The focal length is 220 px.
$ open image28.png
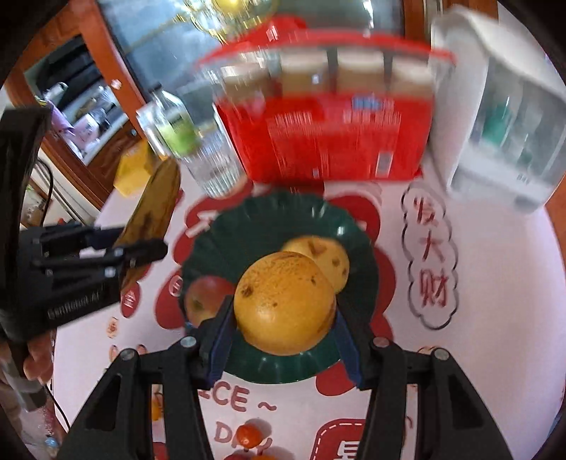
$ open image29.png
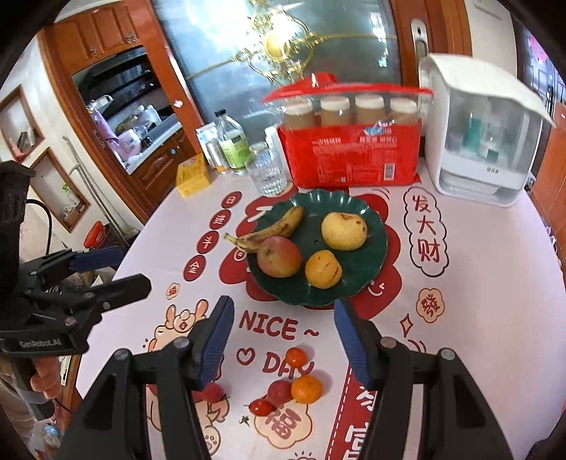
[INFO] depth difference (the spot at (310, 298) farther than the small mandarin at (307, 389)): 3 in
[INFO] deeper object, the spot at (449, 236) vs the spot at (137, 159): the spot at (137, 159)
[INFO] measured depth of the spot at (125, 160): 42 in
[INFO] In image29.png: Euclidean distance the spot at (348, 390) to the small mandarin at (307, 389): 2 in
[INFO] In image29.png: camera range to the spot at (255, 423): 9 in
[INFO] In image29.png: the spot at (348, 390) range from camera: 9 in
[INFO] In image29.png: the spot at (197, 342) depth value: 3 in
